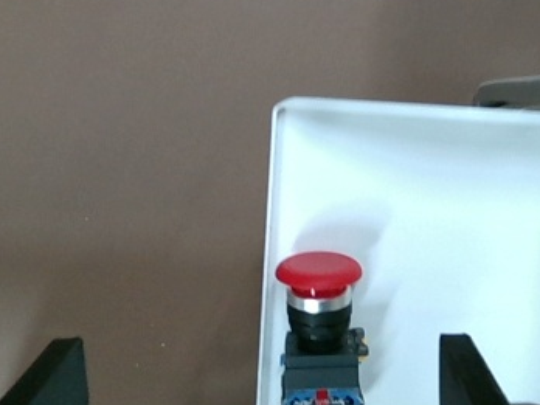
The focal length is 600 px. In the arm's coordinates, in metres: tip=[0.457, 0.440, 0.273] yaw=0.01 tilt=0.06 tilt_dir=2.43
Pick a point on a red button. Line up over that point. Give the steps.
Red button: at (318, 273)
Spot straight below the gripper: (286, 242)
Error right in the picture ~ 0.015 m
Error up in the picture ~ -0.005 m
Picture right, in the arm's axes = (cos(yaw), sin(yaw)) = (cos(0.01), sin(0.01)) = (1.000, 0.010)
Picture up, in the arm's axes = (-sin(yaw), cos(yaw)) = (-0.010, 1.000)
Move = error right * picture right + error up * picture up = 0.015 * (1.000, 0.010) + (-0.005) * (-0.010, 1.000) = (0.015, -0.005) m
Target = tip + move = (0.457, 0.440) + (0.015, -0.005) = (0.472, 0.435) m
Distance to move = sqrt(0.015**2 + (-0.005)**2) = 0.016 m
Lined up already (within 0.02 m)? 0.016 < 0.02, so yes
